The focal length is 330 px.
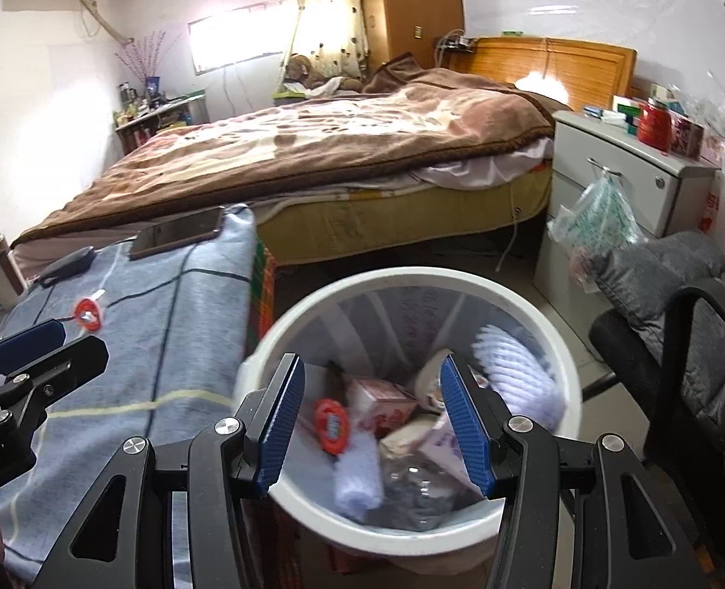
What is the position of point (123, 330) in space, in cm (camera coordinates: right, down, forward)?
(-25.4, 4.1, 28.2)

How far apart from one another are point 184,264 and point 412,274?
25.7 centimetres

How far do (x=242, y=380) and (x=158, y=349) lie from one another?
10.3 centimetres

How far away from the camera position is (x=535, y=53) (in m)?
1.000

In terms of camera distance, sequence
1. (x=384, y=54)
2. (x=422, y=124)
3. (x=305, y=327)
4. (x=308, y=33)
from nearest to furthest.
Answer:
1. (x=305, y=327)
2. (x=422, y=124)
3. (x=384, y=54)
4. (x=308, y=33)

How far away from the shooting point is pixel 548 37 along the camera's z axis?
2.895 feet

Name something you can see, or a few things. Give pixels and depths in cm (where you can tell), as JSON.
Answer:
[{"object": "grey padded chair", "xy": [697, 332]}, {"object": "red round wrapper", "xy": [331, 426], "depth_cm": 25.1}, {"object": "white trash bin", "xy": [553, 348], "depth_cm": 21.5}]

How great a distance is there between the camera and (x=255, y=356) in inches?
9.57

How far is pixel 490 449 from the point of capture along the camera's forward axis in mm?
71

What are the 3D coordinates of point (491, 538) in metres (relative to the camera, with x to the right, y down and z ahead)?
(0.067, 0.129, 0.128)

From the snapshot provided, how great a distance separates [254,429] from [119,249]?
1.663ft

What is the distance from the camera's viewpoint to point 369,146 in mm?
837

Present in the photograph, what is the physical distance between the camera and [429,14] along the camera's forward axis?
4.955 feet

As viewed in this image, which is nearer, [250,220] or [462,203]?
[250,220]

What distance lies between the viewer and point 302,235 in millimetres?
788

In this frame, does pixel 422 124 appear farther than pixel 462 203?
Yes

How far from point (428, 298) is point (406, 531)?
8.25 inches

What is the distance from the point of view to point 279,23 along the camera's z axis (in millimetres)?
1958
